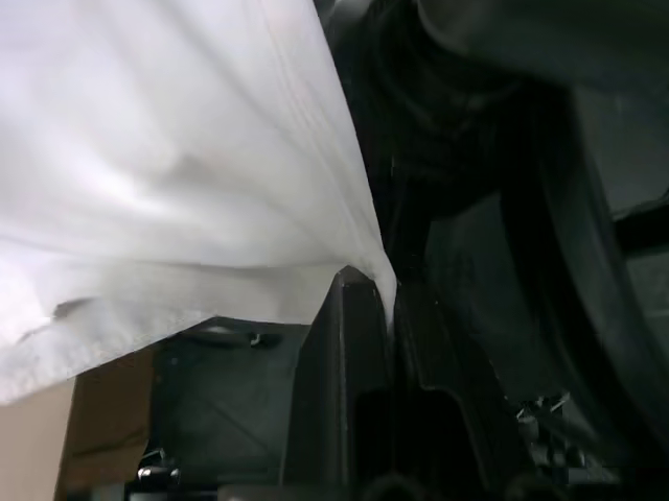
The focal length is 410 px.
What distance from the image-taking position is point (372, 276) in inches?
3.37

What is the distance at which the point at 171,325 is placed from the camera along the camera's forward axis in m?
0.12

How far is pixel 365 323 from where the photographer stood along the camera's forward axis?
2.79 inches

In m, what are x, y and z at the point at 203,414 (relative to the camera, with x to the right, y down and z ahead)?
(-0.260, 0.330, 0.825)

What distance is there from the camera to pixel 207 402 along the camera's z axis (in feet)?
2.72

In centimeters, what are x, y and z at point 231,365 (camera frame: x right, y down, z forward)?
(-20.2, 22.8, 82.1)

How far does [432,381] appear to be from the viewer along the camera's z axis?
2.37 inches

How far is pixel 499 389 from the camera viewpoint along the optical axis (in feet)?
0.20

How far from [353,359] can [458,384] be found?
0.02m

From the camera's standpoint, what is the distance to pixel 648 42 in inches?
3.68

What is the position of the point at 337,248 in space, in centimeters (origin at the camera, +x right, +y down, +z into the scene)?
(0.1, -0.1, 9.3)

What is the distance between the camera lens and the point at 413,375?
0.204 feet

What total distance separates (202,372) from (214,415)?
9.3cm

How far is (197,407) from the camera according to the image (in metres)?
0.82
